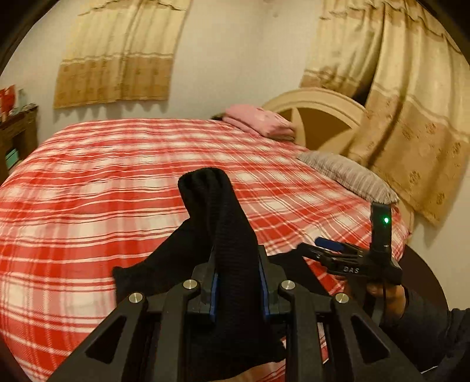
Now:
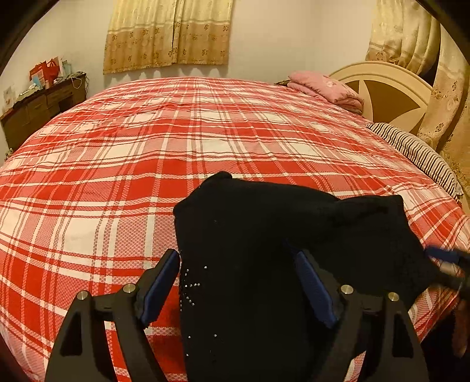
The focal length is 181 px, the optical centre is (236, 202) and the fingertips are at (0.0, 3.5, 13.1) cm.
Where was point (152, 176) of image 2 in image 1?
[118, 257]
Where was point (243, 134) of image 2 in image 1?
[177, 204]
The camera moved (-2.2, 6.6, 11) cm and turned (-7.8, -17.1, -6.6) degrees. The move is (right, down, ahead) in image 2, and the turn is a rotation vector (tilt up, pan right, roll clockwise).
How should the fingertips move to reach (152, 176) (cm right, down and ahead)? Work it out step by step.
Match in image 1: (118, 257)
Lens distortion: too large to triangulate
Estimated depth ≈ 19.8 cm
Right of the camera ≈ -10.1 cm
Down from the camera ≈ -3.2 cm
From the fingertips = (right, down, depth) - fingertips = (-10.1, -3.2, 19.8) - (0.0, 3.5, 13.1) = (-10.1, -6.7, 6.7) cm
Would closing now pinch that exact spot? no
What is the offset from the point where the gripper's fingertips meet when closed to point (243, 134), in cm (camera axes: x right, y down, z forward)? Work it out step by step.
Match in image 1: (177, 204)
Lens distortion: too large to triangulate
Estimated depth ≈ 32.2 cm
Right of the camera ≈ 1.2 cm
Down from the camera ≈ -12.9 cm
From the fingertips = (right, down, depth) - fingertips = (1.2, -12.9, 32.2) - (0.0, 3.5, 13.1) = (1.2, -16.4, 19.1) cm
Would closing now pinch that exact spot? no
